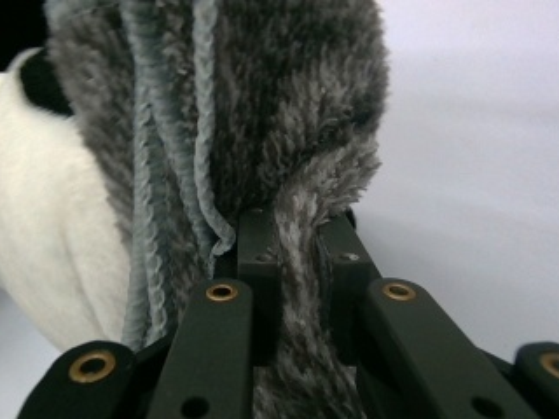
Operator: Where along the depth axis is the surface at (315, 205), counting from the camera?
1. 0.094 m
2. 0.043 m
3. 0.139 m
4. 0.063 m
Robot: 1. 0.094 m
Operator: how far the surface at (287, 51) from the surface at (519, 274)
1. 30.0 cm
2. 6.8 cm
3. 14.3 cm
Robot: 3. 14.3 cm
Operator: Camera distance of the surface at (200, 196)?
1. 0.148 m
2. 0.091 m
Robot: 2. 0.091 m
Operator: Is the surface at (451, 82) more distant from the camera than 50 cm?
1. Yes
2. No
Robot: 2. No
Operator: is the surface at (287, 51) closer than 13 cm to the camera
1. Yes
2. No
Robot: 1. Yes
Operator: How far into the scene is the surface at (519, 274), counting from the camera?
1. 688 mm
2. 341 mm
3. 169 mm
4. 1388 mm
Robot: 3. 169 mm
